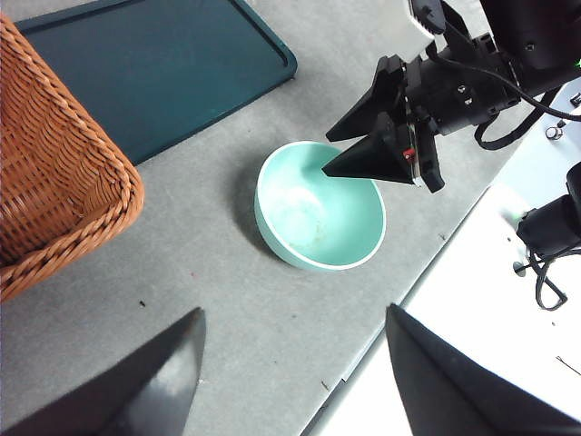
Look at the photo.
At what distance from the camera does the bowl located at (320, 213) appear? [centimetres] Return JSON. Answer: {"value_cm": 40.7}
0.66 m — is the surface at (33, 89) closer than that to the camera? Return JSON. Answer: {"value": true}
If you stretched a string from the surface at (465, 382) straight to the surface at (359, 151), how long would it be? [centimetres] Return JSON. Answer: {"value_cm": 27.1}
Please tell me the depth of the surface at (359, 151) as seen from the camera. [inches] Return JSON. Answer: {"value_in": 13.2}
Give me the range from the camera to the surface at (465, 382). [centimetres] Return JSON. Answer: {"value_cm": 7.9}
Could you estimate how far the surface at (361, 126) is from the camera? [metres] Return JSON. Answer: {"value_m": 0.375}
